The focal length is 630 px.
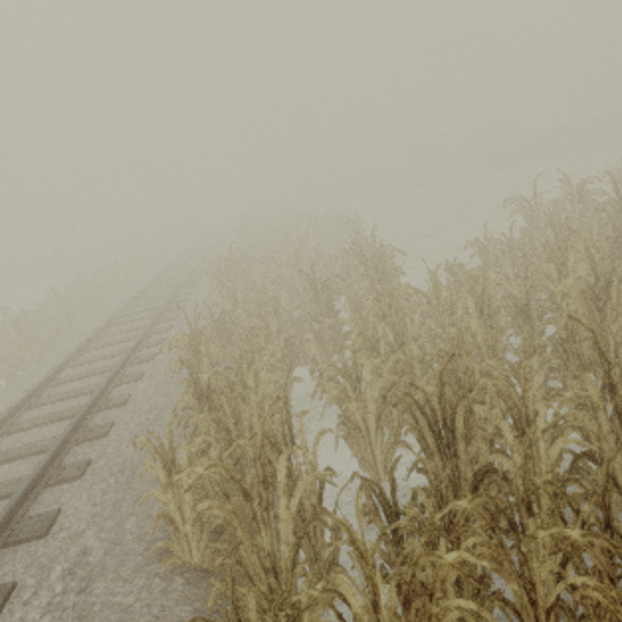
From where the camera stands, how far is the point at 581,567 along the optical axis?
3455mm

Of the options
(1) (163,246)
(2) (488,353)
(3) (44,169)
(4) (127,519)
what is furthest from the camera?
(3) (44,169)

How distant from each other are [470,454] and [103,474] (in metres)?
4.48

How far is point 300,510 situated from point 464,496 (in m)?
1.66

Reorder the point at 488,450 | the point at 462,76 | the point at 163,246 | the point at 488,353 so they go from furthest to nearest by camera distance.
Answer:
1. the point at 462,76
2. the point at 163,246
3. the point at 488,353
4. the point at 488,450

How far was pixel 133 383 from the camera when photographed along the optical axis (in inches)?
422

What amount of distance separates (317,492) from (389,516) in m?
1.08

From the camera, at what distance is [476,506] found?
370 centimetres

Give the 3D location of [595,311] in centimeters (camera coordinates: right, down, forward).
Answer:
(312, 2, 702)

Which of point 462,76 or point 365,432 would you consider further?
point 462,76

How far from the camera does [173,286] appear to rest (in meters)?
21.5

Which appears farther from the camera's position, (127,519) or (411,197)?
(411,197)

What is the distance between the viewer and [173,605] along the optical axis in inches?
190

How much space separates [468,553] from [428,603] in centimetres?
36

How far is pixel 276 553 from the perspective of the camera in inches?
171

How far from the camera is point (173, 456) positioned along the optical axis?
17.1ft

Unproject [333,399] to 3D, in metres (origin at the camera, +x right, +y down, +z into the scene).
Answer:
(0.24, 0.98, 6.95)

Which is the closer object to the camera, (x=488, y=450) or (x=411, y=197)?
(x=488, y=450)

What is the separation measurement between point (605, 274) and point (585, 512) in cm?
428
